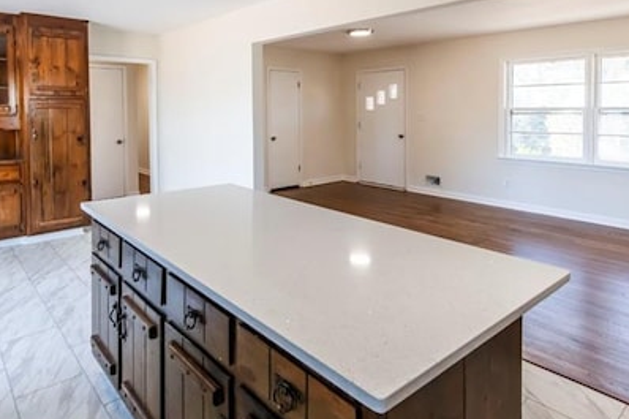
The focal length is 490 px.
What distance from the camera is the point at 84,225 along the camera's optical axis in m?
5.39

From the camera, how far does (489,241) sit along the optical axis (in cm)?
528

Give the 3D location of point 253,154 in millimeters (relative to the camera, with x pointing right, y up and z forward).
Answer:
(-611, 544, 4849)

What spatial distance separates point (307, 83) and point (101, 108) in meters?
3.35

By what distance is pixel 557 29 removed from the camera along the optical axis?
20.8 ft

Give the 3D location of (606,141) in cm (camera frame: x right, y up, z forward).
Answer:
(341, 80, 612)

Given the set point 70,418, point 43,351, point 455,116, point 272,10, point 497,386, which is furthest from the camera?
point 455,116

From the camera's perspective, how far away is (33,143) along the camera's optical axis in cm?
489

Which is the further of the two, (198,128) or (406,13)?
(198,128)

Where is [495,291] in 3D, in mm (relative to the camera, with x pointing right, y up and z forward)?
(482, -222, 1367)

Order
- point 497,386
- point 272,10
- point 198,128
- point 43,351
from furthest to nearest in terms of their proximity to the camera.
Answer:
point 198,128 > point 272,10 > point 43,351 > point 497,386

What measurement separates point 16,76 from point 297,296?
490cm

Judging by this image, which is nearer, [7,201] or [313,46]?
[7,201]

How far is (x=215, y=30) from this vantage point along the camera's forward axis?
17.1ft

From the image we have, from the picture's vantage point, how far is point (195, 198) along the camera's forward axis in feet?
8.76

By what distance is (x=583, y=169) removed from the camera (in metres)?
6.31

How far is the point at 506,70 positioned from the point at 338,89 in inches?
120

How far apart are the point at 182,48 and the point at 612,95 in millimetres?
5029

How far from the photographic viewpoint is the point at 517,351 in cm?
140

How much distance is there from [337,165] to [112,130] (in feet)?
13.0

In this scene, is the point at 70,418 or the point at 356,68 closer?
the point at 70,418

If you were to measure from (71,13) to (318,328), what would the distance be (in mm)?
4962

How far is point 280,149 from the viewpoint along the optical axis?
8170 millimetres
